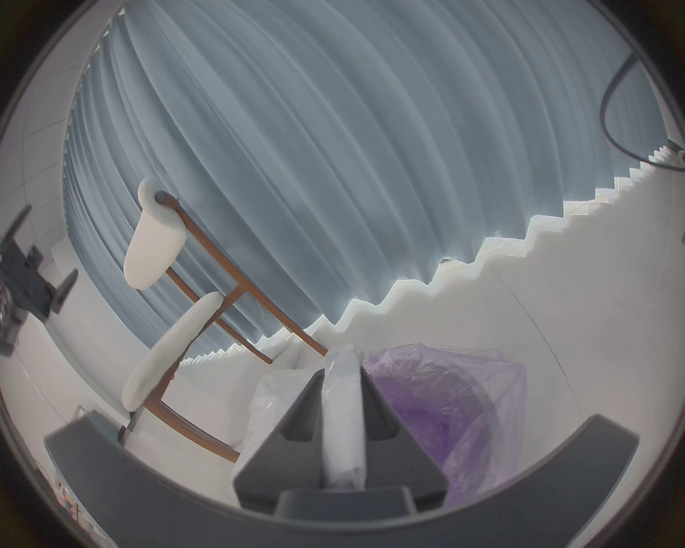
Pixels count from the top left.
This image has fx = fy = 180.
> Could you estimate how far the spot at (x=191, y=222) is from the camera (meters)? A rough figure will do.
0.41
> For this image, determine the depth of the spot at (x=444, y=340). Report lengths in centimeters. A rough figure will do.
44
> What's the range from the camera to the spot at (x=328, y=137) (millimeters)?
441
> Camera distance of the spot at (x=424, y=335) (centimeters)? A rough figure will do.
50
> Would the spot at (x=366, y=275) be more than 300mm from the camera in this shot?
yes
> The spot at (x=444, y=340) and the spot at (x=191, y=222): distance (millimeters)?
763
